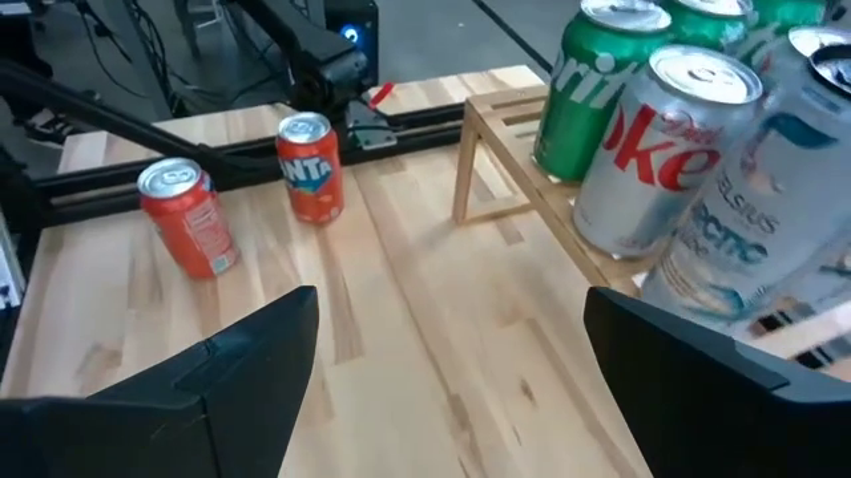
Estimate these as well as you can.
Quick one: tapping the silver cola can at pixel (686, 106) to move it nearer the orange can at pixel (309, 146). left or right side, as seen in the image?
right

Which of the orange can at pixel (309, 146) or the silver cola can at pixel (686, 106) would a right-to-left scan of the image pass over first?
the silver cola can

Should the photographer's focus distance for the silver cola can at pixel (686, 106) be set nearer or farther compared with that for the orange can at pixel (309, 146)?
nearer

